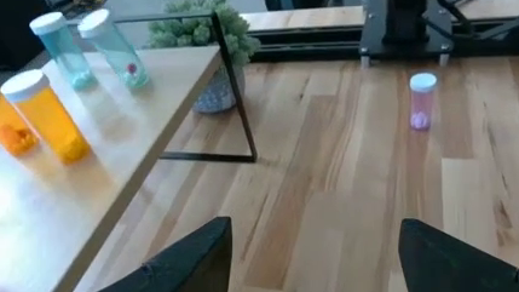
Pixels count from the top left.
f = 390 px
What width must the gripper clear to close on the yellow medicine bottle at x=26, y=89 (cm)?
It's about 2.3 centimetres across.

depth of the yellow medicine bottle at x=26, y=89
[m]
0.236 metres, roughly.

